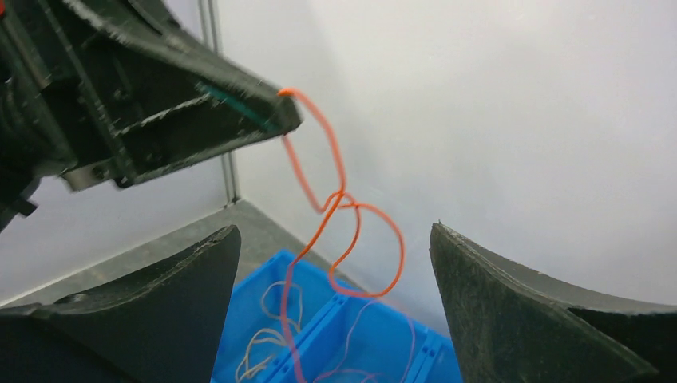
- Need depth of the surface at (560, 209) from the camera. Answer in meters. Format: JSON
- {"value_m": 0.40}
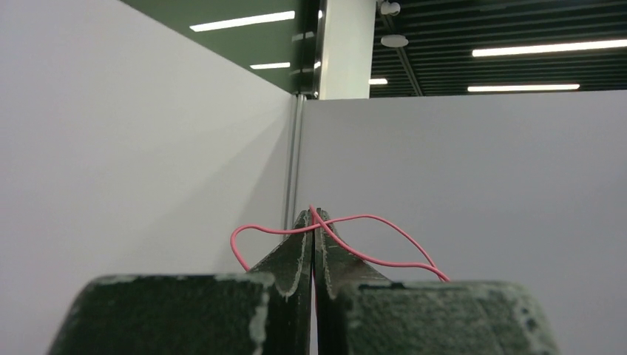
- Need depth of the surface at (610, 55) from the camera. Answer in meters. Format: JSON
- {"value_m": 2.93}
